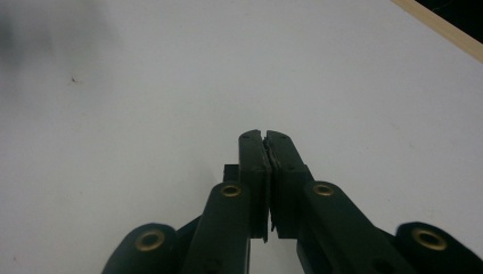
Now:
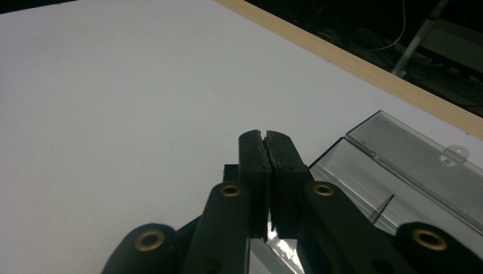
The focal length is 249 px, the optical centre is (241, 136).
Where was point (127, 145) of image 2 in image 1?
hidden
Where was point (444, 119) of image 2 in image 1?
out of view
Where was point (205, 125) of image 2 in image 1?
[391, 184]
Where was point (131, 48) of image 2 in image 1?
[275, 31]
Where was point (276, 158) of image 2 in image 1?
on the gripper
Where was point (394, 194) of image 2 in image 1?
out of view
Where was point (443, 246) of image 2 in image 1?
on the gripper
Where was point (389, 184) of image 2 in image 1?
out of view
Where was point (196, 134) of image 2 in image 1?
[381, 199]
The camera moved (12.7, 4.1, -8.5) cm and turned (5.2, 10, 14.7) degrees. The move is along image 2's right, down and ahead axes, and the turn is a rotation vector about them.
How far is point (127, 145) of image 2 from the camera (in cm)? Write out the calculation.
In image 1: hidden, so can't triangulate
Depth ≈ 25.1 cm
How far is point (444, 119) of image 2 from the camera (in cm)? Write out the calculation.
In image 1: out of view, so can't triangulate
Depth ≈ 33.6 cm
